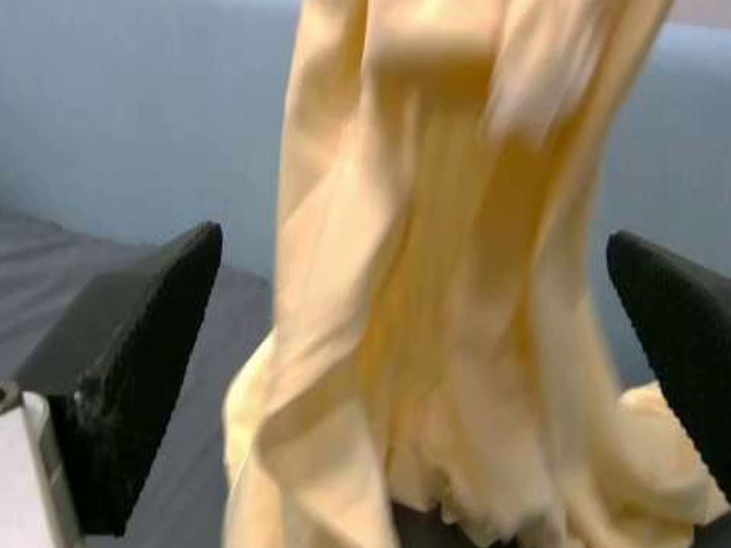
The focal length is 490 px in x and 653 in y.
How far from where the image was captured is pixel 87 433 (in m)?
0.076

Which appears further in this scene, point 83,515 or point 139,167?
point 139,167

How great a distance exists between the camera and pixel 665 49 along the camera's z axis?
62.5 cm

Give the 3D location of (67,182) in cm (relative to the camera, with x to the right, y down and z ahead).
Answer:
(-52.8, -12.2, 86.7)

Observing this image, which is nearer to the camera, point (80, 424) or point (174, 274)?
point (80, 424)

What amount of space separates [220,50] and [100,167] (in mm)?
276

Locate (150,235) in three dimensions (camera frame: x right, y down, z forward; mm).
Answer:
(-368, -50, 843)

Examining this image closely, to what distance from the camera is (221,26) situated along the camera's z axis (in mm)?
751

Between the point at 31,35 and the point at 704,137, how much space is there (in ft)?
3.452

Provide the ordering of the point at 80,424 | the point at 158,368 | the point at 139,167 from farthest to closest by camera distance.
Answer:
the point at 139,167 > the point at 158,368 > the point at 80,424

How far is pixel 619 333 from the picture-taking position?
69.5 centimetres

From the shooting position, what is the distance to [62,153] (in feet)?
2.814

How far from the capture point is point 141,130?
813mm

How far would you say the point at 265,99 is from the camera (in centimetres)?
75.5

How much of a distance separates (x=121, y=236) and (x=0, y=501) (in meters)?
0.887

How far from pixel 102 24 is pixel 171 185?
0.225 meters

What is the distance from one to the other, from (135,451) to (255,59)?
72.6 centimetres

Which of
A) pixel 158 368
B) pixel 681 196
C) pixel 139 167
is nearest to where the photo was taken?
pixel 158 368

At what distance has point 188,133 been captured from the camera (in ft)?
2.610

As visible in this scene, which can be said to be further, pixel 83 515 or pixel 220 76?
pixel 220 76

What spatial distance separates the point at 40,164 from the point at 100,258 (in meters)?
0.271

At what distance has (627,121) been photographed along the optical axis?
0.644 meters

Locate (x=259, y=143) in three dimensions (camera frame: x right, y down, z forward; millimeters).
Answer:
(-167, -155, 771)
